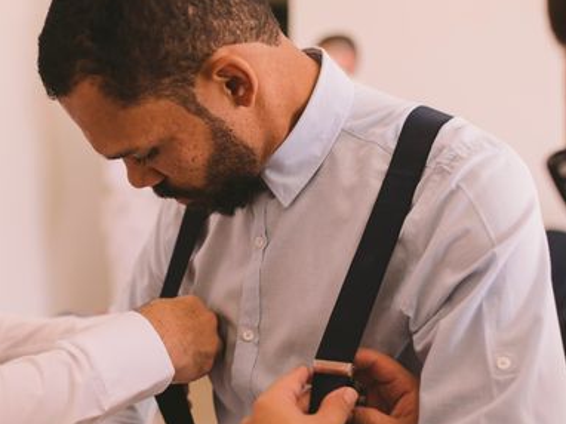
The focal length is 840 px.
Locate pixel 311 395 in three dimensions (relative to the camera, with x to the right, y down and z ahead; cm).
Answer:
(4, 22, 102)

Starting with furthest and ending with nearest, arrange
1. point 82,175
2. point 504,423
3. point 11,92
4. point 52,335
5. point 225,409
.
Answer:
1. point 82,175
2. point 11,92
3. point 52,335
4. point 225,409
5. point 504,423

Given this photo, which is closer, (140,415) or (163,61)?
(163,61)

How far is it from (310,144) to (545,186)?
144 inches

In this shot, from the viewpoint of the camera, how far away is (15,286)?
12.0 ft

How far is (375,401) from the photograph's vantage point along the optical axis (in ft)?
3.55

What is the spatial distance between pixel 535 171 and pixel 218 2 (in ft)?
12.4

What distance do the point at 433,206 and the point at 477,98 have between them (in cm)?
374

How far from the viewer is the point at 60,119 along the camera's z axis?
4.20 metres

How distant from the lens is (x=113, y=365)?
3.60 ft

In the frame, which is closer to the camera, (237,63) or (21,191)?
(237,63)

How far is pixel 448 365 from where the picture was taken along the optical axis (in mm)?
987

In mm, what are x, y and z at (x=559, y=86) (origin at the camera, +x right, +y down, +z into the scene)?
(1461, -660, 4507)

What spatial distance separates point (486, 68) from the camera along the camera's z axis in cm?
459

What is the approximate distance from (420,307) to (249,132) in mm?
333

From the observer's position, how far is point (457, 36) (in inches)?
181

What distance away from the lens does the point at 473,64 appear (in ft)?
15.1

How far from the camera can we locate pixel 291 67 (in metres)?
1.18

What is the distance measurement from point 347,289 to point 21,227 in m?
3.01

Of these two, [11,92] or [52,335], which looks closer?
[52,335]

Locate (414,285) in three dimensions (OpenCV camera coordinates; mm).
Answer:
(160, 90, 1022)

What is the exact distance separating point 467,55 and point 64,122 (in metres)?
2.17

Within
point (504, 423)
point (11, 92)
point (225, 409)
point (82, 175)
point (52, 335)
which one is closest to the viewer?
point (504, 423)
